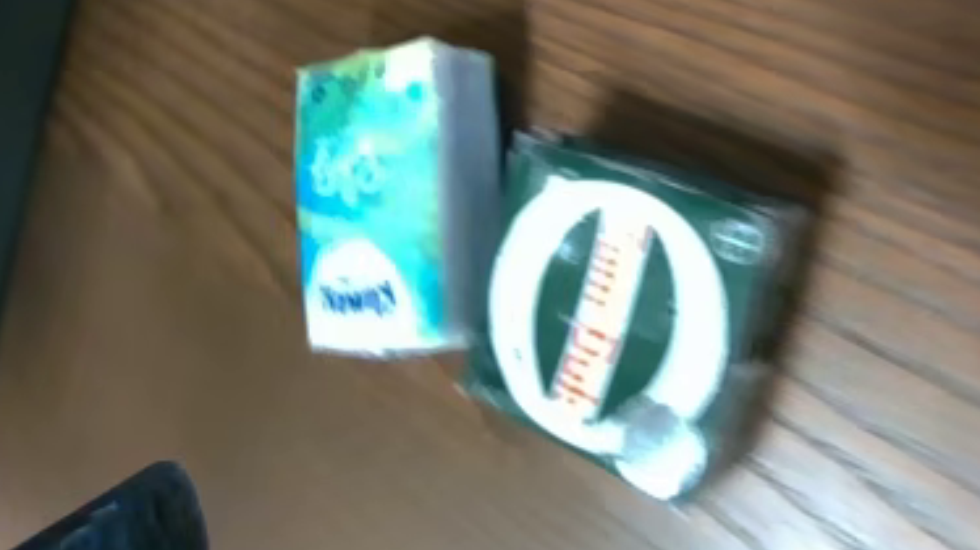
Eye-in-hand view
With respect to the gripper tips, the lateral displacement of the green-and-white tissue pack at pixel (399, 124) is forty-eight millimetres to the left.
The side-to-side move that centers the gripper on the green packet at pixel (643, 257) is nine millimetres to the right.
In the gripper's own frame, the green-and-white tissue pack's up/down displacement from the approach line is four millimetres up.
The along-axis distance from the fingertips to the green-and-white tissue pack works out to one hundred twenty-one millimetres.
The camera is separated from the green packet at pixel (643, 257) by one hundred seventy-three millimetres.
